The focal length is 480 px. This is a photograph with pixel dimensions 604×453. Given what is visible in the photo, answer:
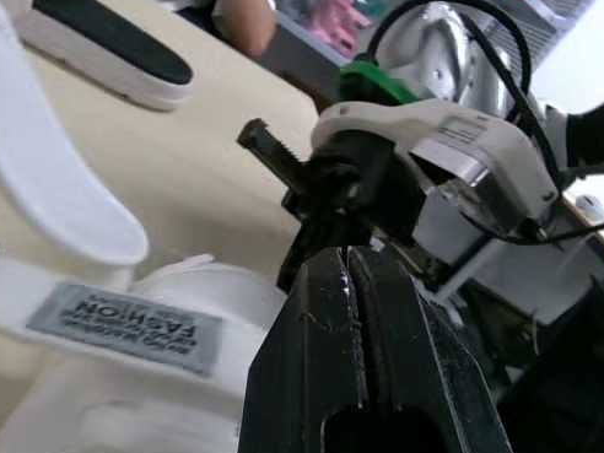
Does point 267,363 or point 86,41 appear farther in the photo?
point 86,41

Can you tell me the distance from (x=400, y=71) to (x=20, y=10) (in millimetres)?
240

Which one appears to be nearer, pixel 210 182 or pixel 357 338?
pixel 357 338

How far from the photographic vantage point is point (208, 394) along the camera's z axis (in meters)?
0.09

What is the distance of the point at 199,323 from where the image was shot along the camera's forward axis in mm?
106

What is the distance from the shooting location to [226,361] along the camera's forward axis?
3.91 inches

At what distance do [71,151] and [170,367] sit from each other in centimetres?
7.1

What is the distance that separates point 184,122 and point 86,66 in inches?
3.10

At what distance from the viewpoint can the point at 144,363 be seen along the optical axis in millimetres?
97

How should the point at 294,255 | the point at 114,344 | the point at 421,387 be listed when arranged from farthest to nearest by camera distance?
the point at 294,255
the point at 114,344
the point at 421,387

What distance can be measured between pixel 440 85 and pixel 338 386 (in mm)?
213

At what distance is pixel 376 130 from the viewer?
216 mm

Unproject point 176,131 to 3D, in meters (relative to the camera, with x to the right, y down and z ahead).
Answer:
(-0.093, -0.069, 0.353)

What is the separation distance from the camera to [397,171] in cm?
21.0

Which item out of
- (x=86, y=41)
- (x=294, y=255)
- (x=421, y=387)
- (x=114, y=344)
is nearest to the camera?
(x=421, y=387)

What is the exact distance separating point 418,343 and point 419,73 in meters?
0.20

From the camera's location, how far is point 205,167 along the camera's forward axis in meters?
0.34

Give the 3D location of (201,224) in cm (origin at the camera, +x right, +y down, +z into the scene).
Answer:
(-5.8, -0.1, 27.9)

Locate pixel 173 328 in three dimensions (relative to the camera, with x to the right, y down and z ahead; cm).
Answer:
(-2.8, 2.2, 10.5)

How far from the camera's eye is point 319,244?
219 mm

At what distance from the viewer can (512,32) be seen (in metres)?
0.25

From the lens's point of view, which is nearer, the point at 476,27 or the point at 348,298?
the point at 348,298

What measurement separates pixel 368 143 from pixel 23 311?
15.8 centimetres
